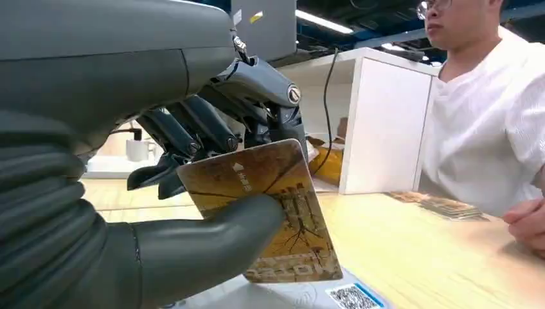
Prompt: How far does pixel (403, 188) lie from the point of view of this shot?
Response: 53.1 cm

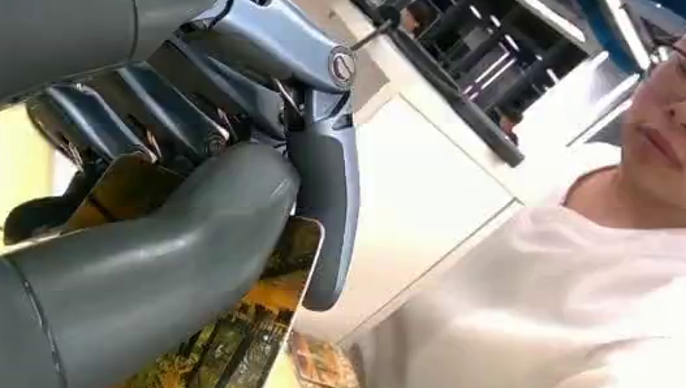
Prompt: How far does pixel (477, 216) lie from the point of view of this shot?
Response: 49.2 cm

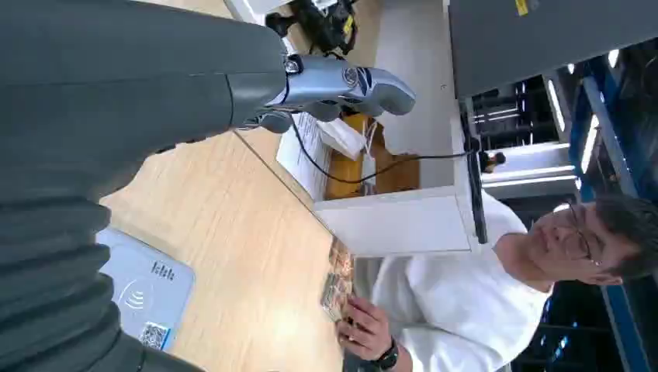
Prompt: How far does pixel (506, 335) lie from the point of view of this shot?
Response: 66.0 cm

